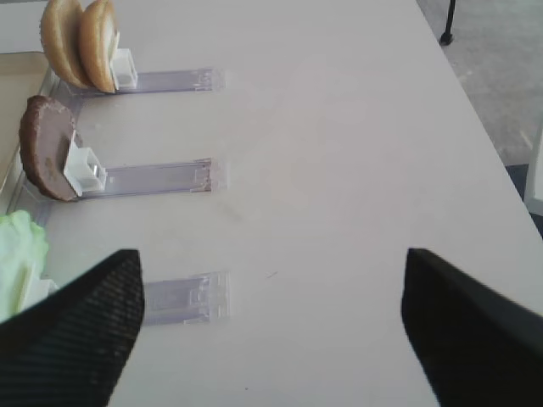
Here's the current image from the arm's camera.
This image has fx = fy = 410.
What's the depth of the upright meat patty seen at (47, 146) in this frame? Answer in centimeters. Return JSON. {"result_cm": 31.0}
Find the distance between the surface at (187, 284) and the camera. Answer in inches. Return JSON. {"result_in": 12.2}
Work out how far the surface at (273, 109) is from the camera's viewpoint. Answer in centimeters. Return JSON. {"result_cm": 43.2}
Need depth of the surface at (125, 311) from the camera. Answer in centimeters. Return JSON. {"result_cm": 10.8}
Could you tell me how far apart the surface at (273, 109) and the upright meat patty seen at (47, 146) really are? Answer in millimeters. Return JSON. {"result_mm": 214}
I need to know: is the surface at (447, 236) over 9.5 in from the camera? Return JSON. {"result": true}
